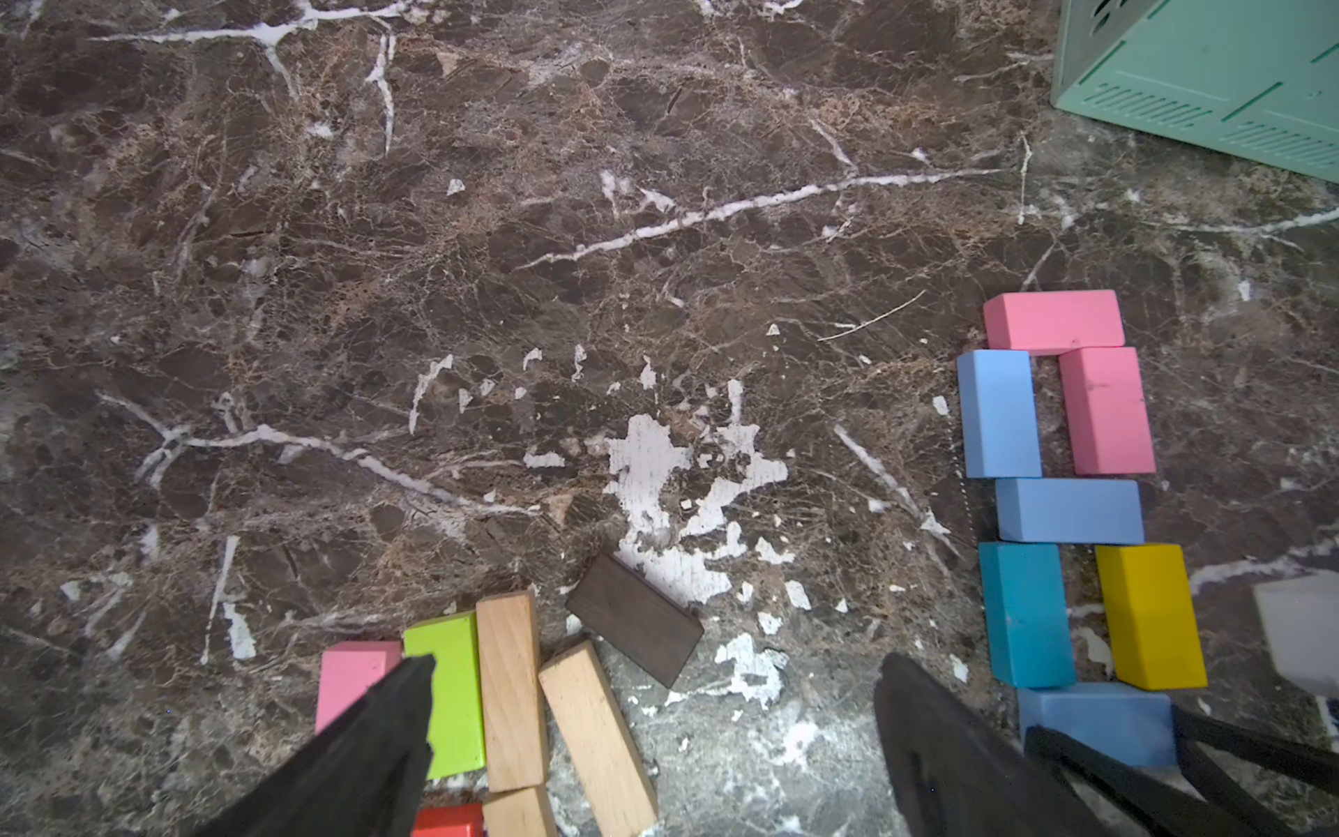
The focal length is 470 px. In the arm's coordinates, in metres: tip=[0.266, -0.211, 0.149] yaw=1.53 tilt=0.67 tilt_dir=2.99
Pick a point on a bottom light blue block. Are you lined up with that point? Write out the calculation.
Bottom light blue block: pixel (1094, 721)
Where the gripper would land, going straight down: (632, 588)
Gap right in the picture ~ 0.212 m
Gap up in the picture ~ -0.055 m
Picture right, in the arm's axes = (cos(yaw), sin(yaw)) = (cos(1.53), sin(1.53)) = (0.041, 0.999)
Picture up, in the arm's axes = (-sin(yaw), cos(yaw)) = (-0.999, 0.041)
Move = gap right * picture right + gap up * picture up = 0.212 * (0.041, 0.999) + (-0.055) * (-0.999, 0.041) = (0.064, 0.210) m
Goal = tip + move = (0.266, -0.211) + (0.064, 0.210) = (0.330, -0.001) m
Distance to move = sqrt(0.064**2 + 0.210**2) = 0.220 m
Lined up (within 0.02 m)? 0.220 >= 0.02, so no
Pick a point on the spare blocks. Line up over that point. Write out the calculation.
Spare blocks: pixel (508, 697)
Where the gripper would land, going straight down: (632, 588)
Gap right in the picture ~ -0.054 m
Gap up in the picture ~ -0.043 m
Picture right, in the arm's axes = (cos(yaw), sin(yaw)) = (cos(1.53), sin(1.53)) = (0.041, 0.999)
Picture up, in the arm's axes = (-sin(yaw), cos(yaw)) = (-0.999, 0.041)
Move = gap right * picture right + gap up * picture up = -0.054 * (0.041, 0.999) + (-0.043) * (-0.999, 0.041) = (0.041, -0.056) m
Goal = tip + move = (0.266, -0.211) + (0.041, -0.056) = (0.307, -0.267) m
Distance to move = sqrt(0.041**2 + (-0.056)**2) = 0.069 m
Lined up already (within 0.02 m)? 0.069 >= 0.02, so no
